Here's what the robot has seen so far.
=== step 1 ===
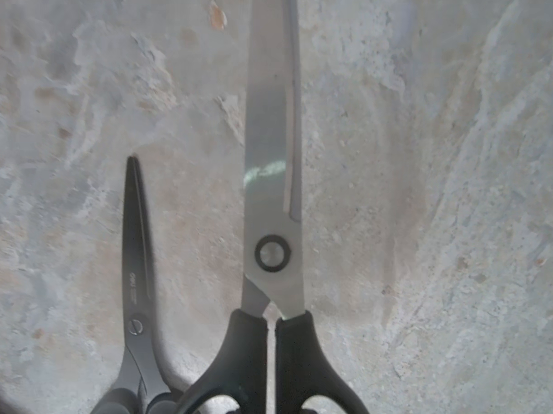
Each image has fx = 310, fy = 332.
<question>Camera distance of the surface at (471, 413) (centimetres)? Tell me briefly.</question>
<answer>Depth: 16.6 cm.</answer>
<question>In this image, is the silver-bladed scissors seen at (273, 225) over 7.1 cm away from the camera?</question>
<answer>yes</answer>
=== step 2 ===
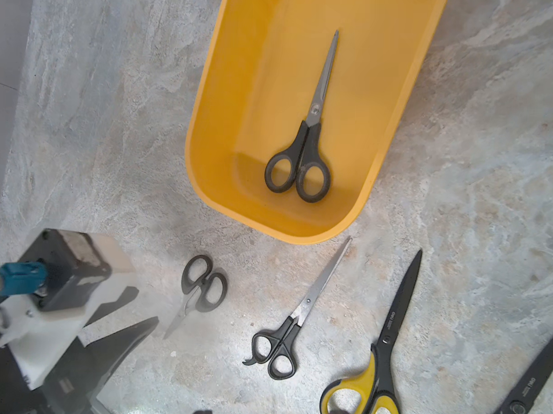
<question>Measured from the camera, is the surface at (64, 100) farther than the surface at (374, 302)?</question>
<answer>yes</answer>
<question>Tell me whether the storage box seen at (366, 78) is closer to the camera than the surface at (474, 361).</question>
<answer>no</answer>
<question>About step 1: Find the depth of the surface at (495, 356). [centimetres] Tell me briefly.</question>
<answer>16.6 cm.</answer>
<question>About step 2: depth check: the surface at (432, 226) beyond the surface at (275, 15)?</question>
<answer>no</answer>
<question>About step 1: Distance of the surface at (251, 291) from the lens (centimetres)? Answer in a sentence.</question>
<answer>It's about 9.1 cm away.</answer>
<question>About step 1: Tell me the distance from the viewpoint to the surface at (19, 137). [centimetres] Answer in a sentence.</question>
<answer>The depth is 14.7 cm.</answer>
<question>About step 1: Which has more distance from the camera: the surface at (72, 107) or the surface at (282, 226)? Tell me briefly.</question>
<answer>The surface at (72, 107), I'd say.</answer>
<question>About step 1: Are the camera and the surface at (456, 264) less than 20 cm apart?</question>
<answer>yes</answer>
